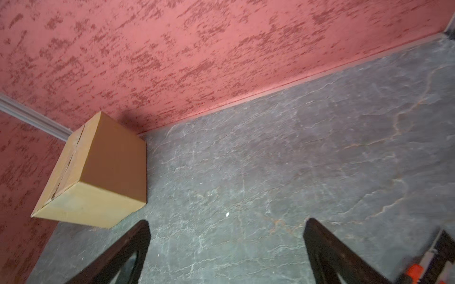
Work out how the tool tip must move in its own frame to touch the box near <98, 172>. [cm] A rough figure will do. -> Left 27cm / down 13cm / forward 22cm
